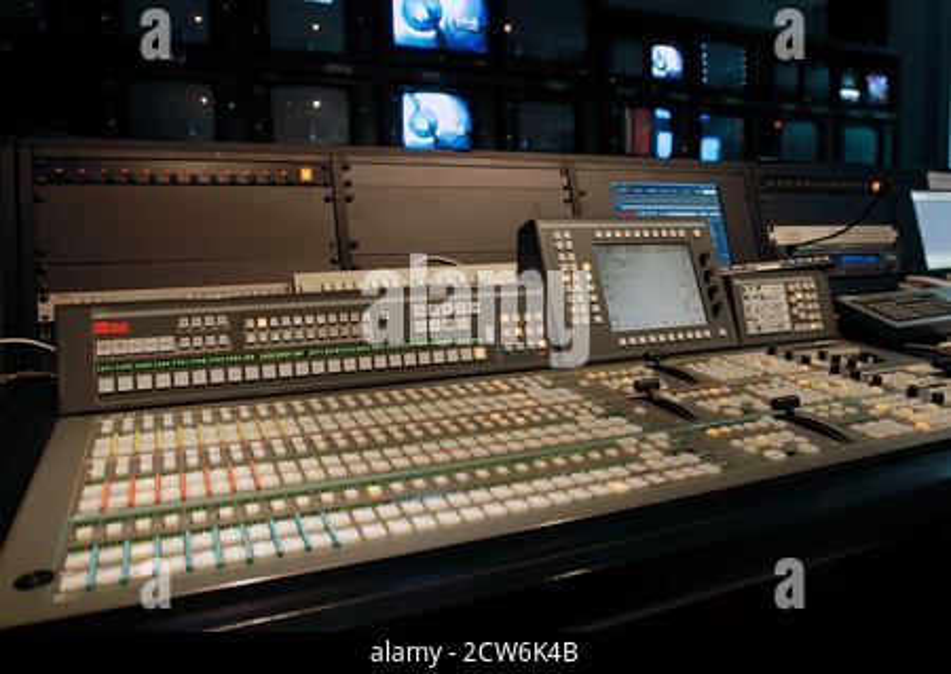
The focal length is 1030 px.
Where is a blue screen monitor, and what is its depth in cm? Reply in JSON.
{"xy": [675, 206], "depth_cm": 202.2}
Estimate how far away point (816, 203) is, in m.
2.209
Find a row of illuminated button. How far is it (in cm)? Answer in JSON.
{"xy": [351, 527], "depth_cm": 108.6}
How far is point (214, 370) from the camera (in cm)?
141.2
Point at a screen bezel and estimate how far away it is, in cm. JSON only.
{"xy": [649, 246], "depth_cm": 170.7}
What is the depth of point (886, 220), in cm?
229.7
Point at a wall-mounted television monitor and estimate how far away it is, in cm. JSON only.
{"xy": [172, 110], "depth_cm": 250.8}
